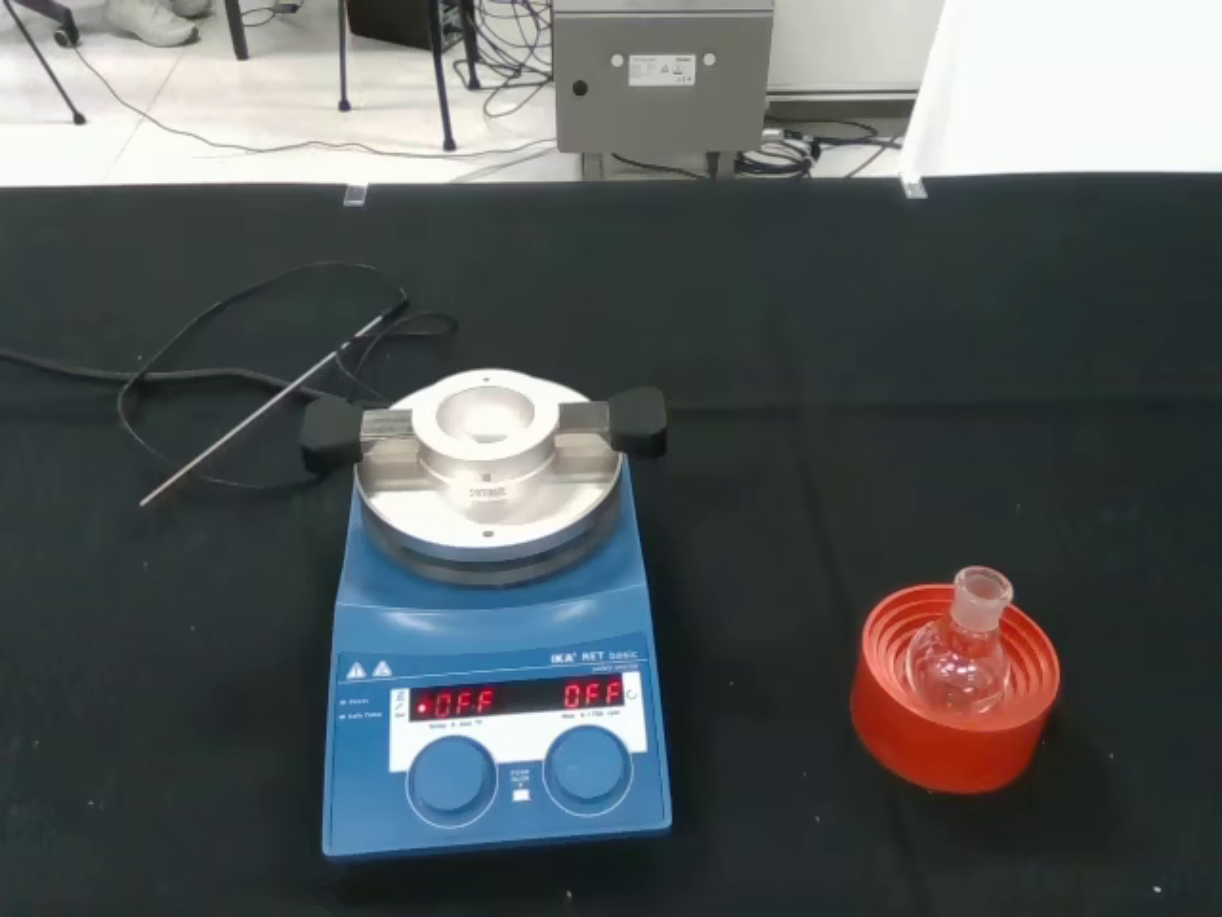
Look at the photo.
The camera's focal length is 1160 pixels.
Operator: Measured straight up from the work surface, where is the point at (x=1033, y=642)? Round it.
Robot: 5 centimeters
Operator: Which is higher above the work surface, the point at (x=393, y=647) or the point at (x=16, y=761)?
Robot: the point at (x=393, y=647)
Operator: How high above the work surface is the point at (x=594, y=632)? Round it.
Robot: 6 centimeters
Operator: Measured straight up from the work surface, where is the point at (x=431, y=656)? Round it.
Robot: 5 centimeters
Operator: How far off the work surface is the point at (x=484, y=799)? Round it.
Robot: 4 centimeters
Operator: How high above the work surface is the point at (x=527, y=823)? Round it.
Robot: 3 centimeters
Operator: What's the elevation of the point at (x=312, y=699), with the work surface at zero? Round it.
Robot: 0 centimeters
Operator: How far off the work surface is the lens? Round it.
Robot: 50 centimeters
